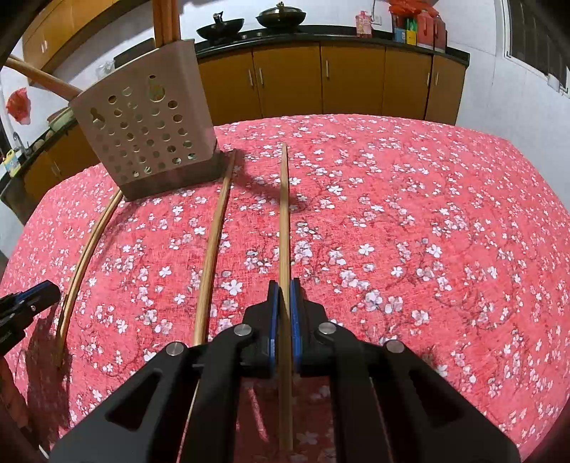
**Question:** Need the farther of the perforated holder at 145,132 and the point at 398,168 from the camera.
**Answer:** The point at 398,168

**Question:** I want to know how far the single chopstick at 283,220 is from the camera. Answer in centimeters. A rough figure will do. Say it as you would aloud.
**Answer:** Seventeen centimetres

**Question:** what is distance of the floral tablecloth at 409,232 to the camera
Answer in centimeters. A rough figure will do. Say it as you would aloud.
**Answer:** Fifteen centimetres

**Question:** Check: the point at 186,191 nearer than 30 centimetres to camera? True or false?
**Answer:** True

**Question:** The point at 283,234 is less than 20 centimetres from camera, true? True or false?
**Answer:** True

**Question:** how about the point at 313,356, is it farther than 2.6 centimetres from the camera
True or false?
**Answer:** True

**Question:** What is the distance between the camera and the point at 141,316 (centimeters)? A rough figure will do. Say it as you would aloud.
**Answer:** Twelve centimetres

